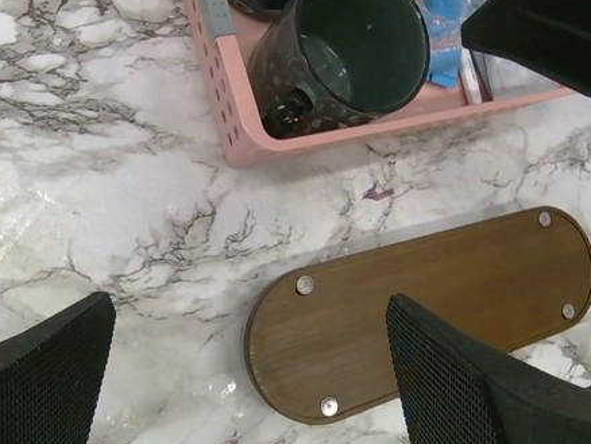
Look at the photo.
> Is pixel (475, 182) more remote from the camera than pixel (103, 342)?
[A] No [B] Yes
B
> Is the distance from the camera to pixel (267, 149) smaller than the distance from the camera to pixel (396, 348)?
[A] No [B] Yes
A
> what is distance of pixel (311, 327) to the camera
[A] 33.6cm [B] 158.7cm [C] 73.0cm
A
